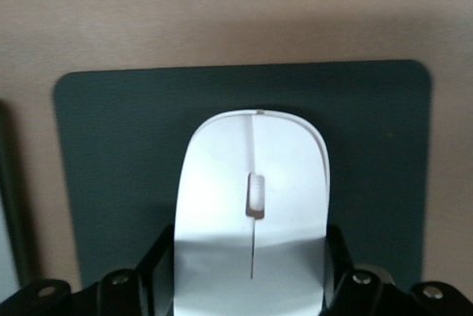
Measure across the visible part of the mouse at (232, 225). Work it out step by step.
Actual size ≈ 5.6 cm
Endpoints: (175, 225), (325, 227)
Size in the image = √((325 - 175)² + (227 - 225)²) = 150 px
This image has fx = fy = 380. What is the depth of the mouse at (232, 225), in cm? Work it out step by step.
Depth = focal length · actual size / size in the image = 380 · 5.6 / 150 = 14.2 cm
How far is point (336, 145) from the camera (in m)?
0.17
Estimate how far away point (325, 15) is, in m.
0.16
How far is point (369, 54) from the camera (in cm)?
16.0
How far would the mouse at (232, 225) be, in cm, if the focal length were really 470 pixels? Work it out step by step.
Depth = focal length · actual size / size in the image = 470 · 5.6 / 150 = 17.5 cm
